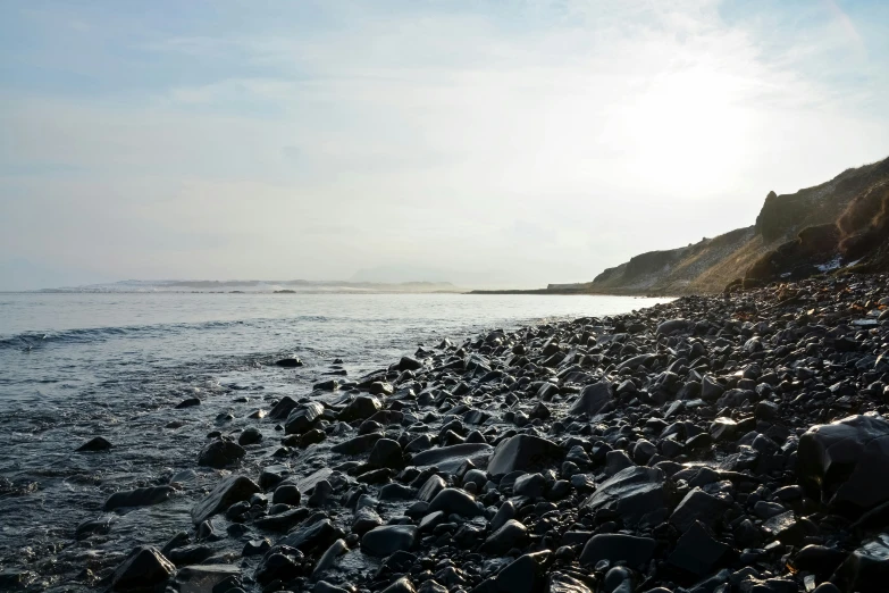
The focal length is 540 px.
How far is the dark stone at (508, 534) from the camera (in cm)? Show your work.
Endpoints: (487, 553), (523, 524)
Physical size: about 30.4 cm
Apparent size = sqrt((523 - 487)^2 + (553 - 524)^2) = 46 px
Distance from the camera = focal length * physical size / apparent size = 540 * 30.4 / 46 = 356.9 cm
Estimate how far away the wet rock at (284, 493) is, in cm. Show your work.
Endpoints: (272, 496), (301, 496)
Physical size: about 26.0 cm
Apparent size = 301 - 272 = 29 px
Distance from the camera = focal length * physical size / apparent size = 540 * 26.0 / 29 = 484.1 cm
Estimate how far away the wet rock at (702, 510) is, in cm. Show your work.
Endpoints: (711, 493), (682, 533)
Physical size: about 30.5 cm
Apparent size = sqrt((711 - 682)^2 + (533 - 493)^2) = 49 px
Distance from the camera = focal length * physical size / apparent size = 540 * 30.5 / 49 = 336.1 cm
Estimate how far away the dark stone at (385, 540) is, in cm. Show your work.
Endpoints: (360, 543), (417, 538)
Physical size: about 40.1 cm
Apparent size = sqrt((417 - 360)^2 + (543 - 538)^2) = 57 px
Distance from the camera = focal length * physical size / apparent size = 540 * 40.1 / 57 = 379.9 cm
